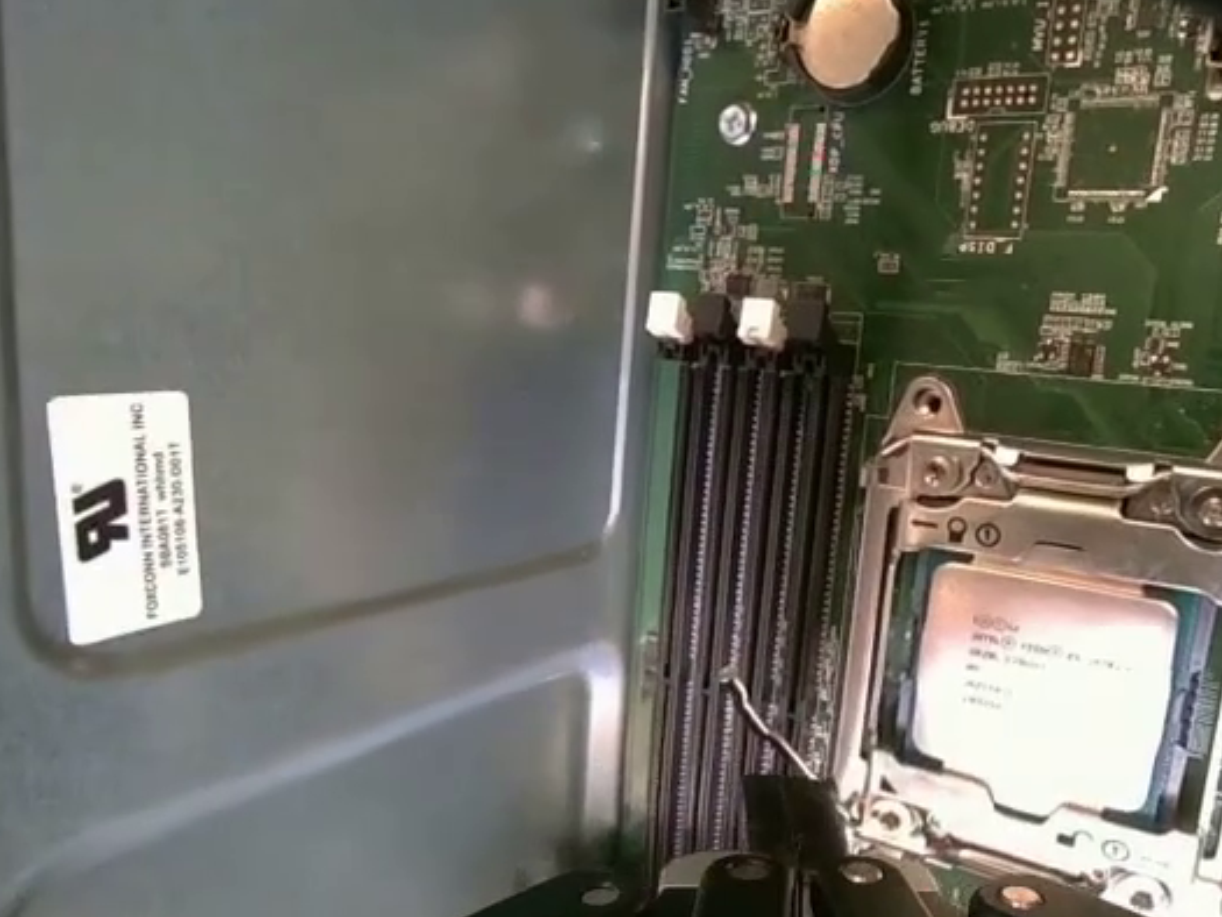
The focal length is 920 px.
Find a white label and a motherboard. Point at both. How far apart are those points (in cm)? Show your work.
White label: at (122, 445), depth ≈ 11.0 cm
Motherboard: at (1043, 268), depth ≈ 16.1 cm
Gap in the image plane ≈ 13.4 cm
Depth gap = 16.1 - 11.0 = 5.1 cm
Total distance = sqrt(gap in the image plane^2 + depth gap^2) = sqrt(13.4^2 + 5.1^2) = 14.3 cm
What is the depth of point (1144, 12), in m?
0.15
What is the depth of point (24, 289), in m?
0.10
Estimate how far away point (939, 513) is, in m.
0.17
